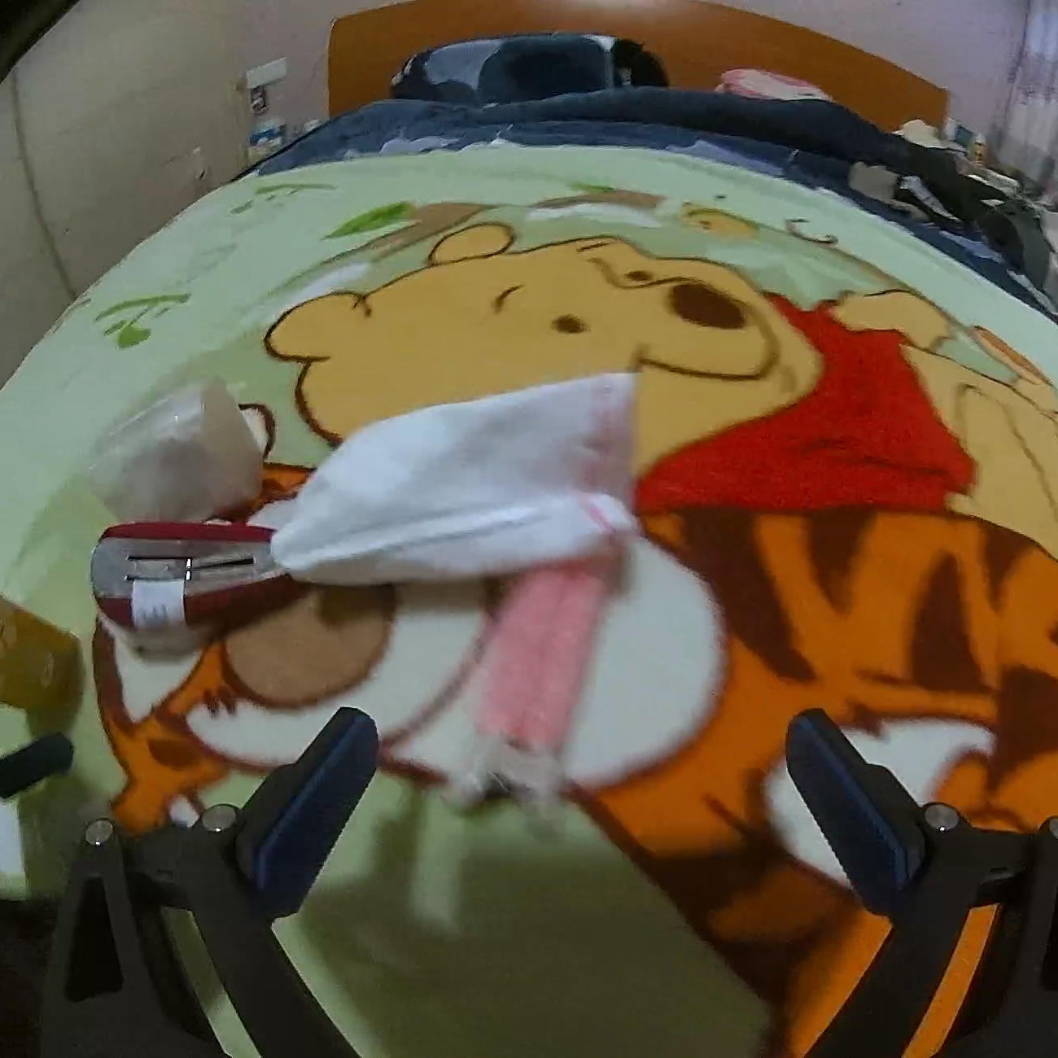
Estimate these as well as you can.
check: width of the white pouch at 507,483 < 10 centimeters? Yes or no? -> yes
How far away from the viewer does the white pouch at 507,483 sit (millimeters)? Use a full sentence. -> The depth of the white pouch at 507,483 is 152 millimeters.
